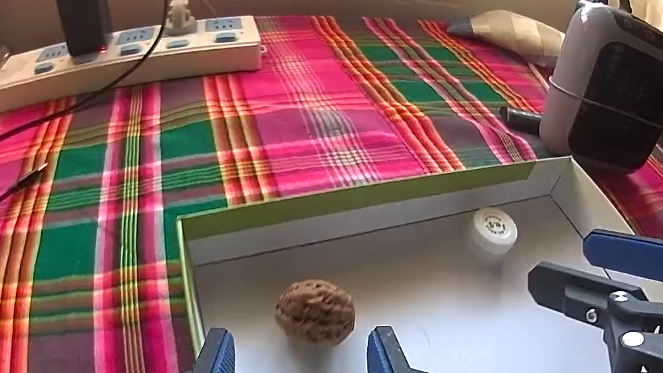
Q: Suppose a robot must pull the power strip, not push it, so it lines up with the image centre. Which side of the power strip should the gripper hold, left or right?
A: right
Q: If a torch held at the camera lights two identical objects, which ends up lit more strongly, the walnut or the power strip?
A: the walnut
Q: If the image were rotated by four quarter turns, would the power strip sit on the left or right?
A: left
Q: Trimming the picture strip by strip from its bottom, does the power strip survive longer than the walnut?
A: yes
